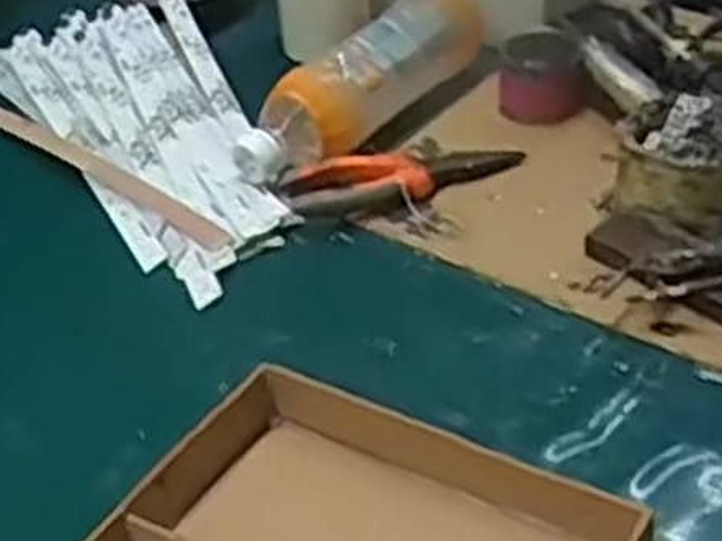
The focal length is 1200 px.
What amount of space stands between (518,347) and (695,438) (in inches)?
4.09

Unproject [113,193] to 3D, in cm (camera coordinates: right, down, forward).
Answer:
(-16.0, -5.0, 77.2)

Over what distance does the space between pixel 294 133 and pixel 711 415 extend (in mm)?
328

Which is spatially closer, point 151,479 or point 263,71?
point 151,479

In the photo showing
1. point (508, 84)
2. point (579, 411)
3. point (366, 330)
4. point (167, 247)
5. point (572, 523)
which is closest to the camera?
point (572, 523)

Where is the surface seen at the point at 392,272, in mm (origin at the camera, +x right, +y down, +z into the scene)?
(18, 1, 696)

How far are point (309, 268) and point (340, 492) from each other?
17.4cm

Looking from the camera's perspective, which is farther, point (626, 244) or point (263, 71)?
point (263, 71)

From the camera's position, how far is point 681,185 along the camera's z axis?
2.146 ft

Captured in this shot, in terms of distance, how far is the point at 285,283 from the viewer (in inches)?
26.74

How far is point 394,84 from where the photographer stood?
787 mm

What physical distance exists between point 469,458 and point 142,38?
0.48m

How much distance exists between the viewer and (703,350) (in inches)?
24.39

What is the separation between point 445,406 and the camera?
61.0 centimetres

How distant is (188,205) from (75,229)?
7.6 centimetres

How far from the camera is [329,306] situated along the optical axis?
0.67 meters

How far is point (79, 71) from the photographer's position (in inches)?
33.62

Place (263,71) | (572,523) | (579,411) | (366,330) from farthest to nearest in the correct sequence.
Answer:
(263,71)
(366,330)
(579,411)
(572,523)

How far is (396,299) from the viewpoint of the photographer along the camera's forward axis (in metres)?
0.67

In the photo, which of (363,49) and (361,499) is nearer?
(361,499)

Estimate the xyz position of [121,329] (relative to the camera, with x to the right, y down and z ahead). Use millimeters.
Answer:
(-136, 33, 677)

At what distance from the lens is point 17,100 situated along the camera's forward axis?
0.88 meters

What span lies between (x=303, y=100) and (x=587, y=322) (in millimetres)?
238
